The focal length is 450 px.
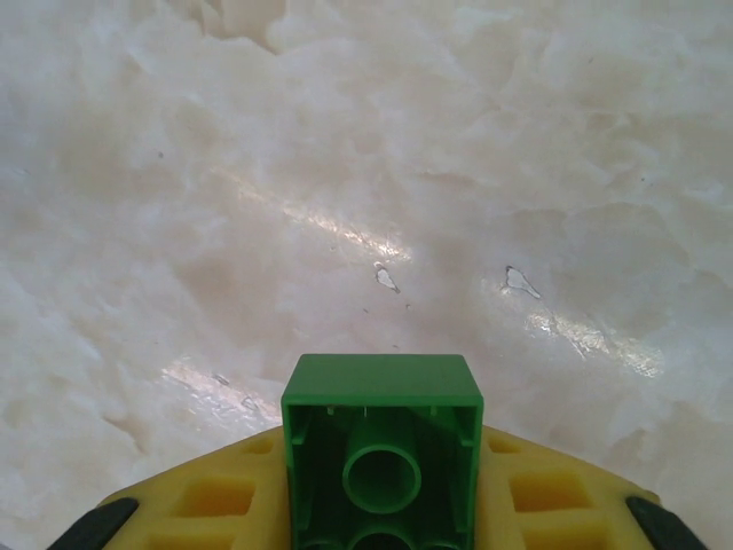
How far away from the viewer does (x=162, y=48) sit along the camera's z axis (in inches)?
7.77

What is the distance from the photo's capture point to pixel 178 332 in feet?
0.659

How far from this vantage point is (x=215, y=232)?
196mm

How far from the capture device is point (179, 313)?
0.200m

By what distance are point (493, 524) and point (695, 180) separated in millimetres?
166

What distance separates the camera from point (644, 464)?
17.2 cm

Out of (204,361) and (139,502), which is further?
(204,361)

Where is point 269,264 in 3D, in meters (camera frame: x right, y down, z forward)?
(-0.041, -0.007, 0.193)

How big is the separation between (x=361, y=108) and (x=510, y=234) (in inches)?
3.11

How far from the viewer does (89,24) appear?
0.665ft

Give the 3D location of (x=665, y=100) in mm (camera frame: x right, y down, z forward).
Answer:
(112, -67, 166)

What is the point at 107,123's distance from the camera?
0.203 meters

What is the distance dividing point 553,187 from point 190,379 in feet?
0.568

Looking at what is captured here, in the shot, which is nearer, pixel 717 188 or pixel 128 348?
pixel 717 188

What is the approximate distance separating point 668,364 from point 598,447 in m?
0.041

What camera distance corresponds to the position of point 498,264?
7.00 inches

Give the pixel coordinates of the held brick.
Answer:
[380, 457]

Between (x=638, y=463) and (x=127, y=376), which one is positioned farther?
(x=127, y=376)
